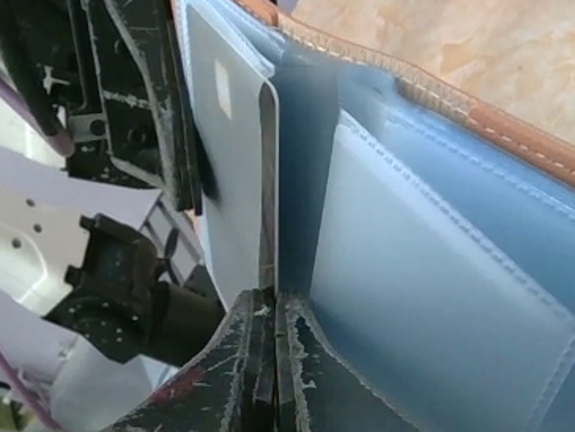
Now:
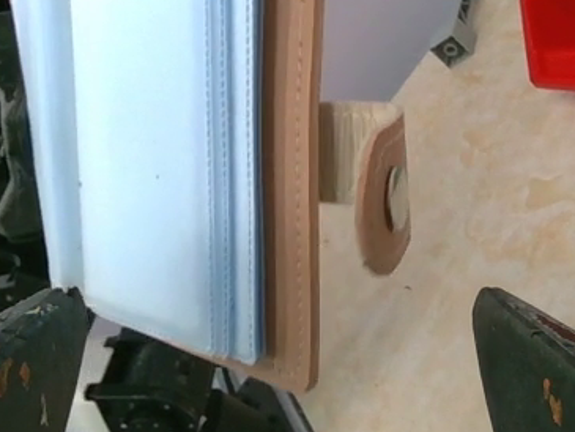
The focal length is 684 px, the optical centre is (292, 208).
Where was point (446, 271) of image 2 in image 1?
hidden
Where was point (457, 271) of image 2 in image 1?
hidden
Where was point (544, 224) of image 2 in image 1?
[458, 85]
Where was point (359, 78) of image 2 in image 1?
out of view
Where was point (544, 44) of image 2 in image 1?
out of view
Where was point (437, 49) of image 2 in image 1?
out of view
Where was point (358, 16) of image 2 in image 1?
out of view
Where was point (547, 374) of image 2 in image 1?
on the gripper
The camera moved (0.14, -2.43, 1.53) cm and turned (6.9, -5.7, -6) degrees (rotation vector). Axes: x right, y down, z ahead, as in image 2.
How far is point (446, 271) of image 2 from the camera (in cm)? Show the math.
Match in image 1: hidden, so can't triangulate
Estimated depth ≈ 50.7 cm
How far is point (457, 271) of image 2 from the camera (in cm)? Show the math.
Match in image 1: hidden, so can't triangulate
Estimated depth ≈ 49.6 cm
